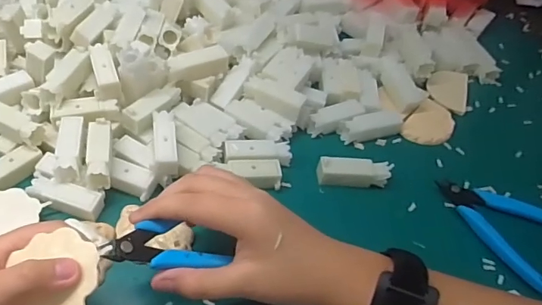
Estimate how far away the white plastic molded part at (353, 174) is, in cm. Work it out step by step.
Opposite edges: (316, 170), (391, 175)
Real span: about 6.9 cm
Apparent span = sqrt((391 - 316)^2 + (175 - 170)^2) = 75 px
Focal length: about 460 px
Depth = focal length * real span / apparent span = 460 * 6.9 / 75 = 42.3 cm
